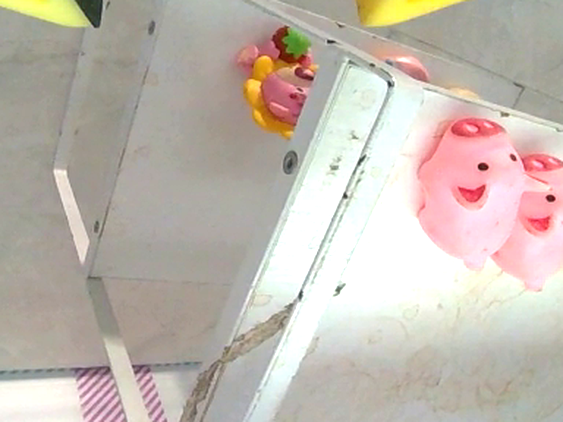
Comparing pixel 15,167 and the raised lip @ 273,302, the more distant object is pixel 15,167.
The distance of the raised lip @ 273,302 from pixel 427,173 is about 3 inches.
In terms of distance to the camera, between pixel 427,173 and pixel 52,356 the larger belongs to pixel 52,356.
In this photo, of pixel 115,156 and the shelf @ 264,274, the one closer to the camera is the shelf @ 264,274.
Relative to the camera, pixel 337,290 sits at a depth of 8 inches.
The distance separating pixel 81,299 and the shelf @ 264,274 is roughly 17 inches.
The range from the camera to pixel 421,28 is 23 inches.
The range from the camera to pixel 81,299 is 22 inches.
